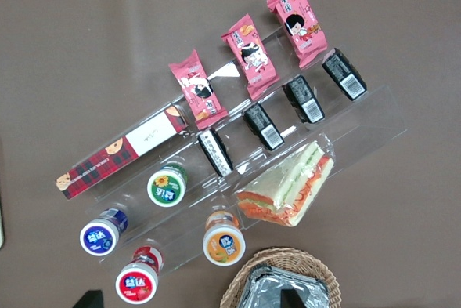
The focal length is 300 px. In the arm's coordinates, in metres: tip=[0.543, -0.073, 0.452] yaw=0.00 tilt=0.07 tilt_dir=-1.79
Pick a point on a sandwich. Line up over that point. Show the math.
Sandwich: at (281, 195)
Where the gripper would land: (213, 170)
Offset right in the picture ≈ 0.085 m
Offset up in the picture ≈ 0.002 m
Picture right, in the arm's axes = (cos(yaw), sin(yaw)) = (cos(0.00), sin(0.00)) = (1.000, 0.000)
Picture up, in the arm's axes = (-sin(yaw), cos(yaw)) = (0.000, 1.000)
Move = offset right * picture right + offset up * picture up = 0.085 * (1.000, 0.000) + 0.002 * (0.000, 1.000) = (0.085, 0.002) m
Goal = tip + move = (0.543, -0.073) + (0.085, 0.002) = (0.628, -0.071) m
Distance to move = sqrt(0.085^2 + 0.002^2) = 0.085 m
Lined up before moving (within 0.02 m)? 0.085 >= 0.02, so no
